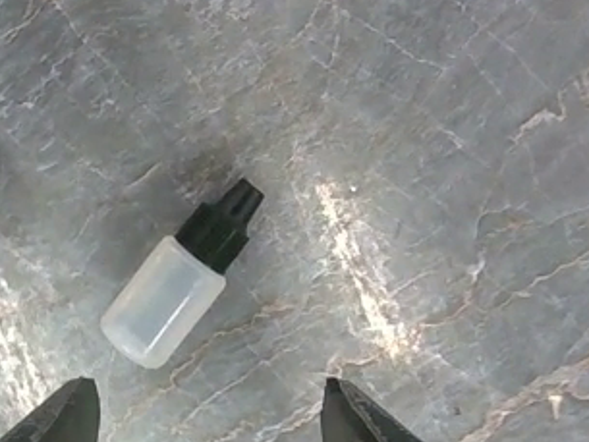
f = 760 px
sensor-to-black cap at (x=219, y=228) distance (inches): 7.5
the surface at (x=580, y=298) depth from viewpoint (inches): 8.6
estimated 3D distance, the black cap at (x=219, y=228) to the surface at (x=93, y=6) (inches): 2.6
the surface at (x=431, y=134) depth value (inches): 8.3
the surface at (x=93, y=6) observed depth (inches): 7.8
the surface at (x=564, y=238) depth (inches): 8.6
the surface at (x=491, y=56) camera range (inches): 8.3
